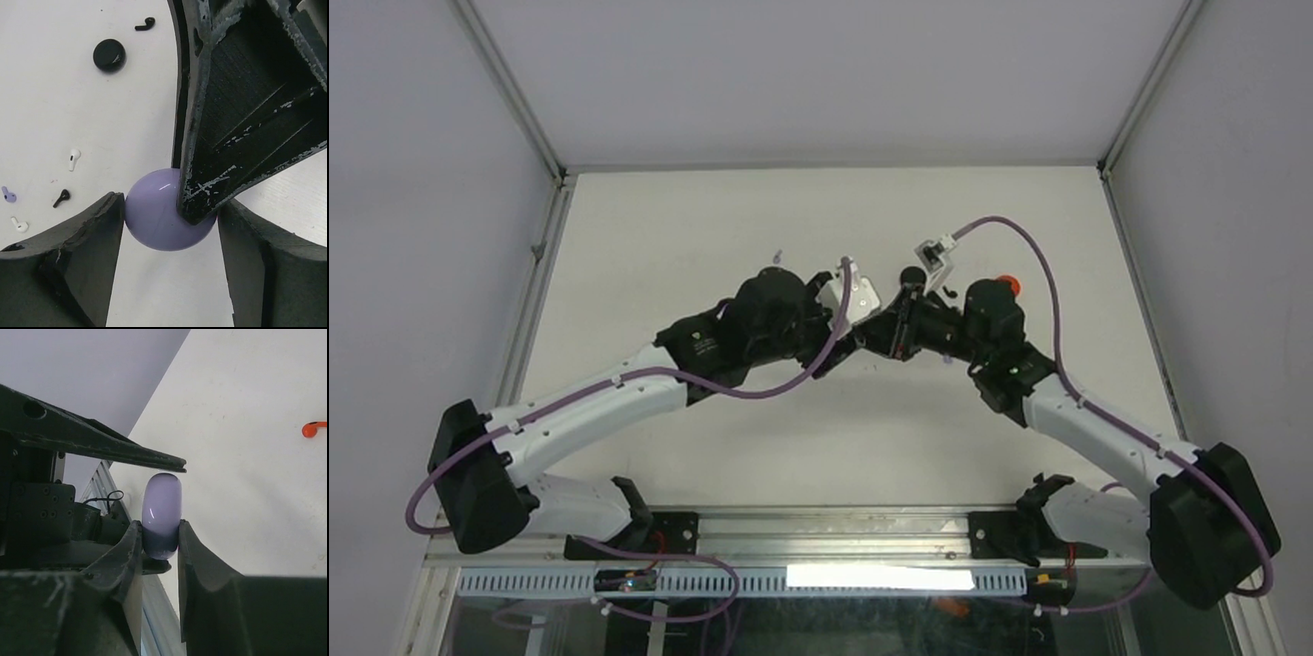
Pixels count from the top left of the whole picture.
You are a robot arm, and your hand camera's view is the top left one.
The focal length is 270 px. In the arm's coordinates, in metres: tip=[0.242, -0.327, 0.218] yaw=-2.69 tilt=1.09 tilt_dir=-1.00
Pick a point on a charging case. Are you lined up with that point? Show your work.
Charging case: at (159, 221)
Spot straight below the gripper: (169, 198)
Offset right in the image ≈ -0.002 m
Offset up in the image ≈ -0.013 m
Image right, in the arm's axes = (cos(yaw), sin(yaw)) = (cos(-2.69), sin(-2.69)) = (-0.900, -0.436)
Image up, in the arm's axes = (-sin(yaw), cos(yaw)) = (0.436, -0.900)
Move = offset right × image right + offset up × image up = -0.002 × (-0.900, -0.436) + (-0.013) × (0.436, -0.900) = (-0.004, 0.013) m
Goal = tip + move = (0.242, -0.327) + (-0.004, 0.013) = (0.238, -0.314) m
Distance to move = √((-0.004)² + 0.013²) = 0.014 m
Lined up (within 0.02 m)? 0.014 < 0.02, so yes
